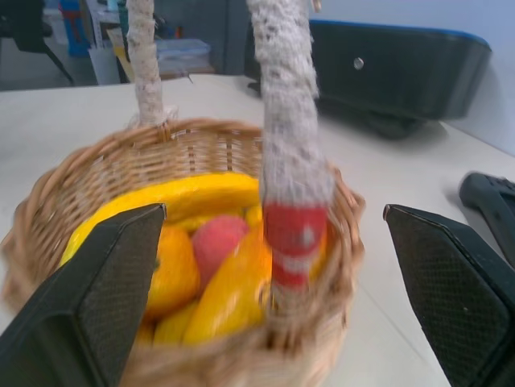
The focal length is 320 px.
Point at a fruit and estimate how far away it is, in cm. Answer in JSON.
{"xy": [175, 278], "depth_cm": 18.5}
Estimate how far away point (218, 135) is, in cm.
27.9
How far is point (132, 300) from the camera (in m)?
0.074
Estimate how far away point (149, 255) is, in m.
0.088
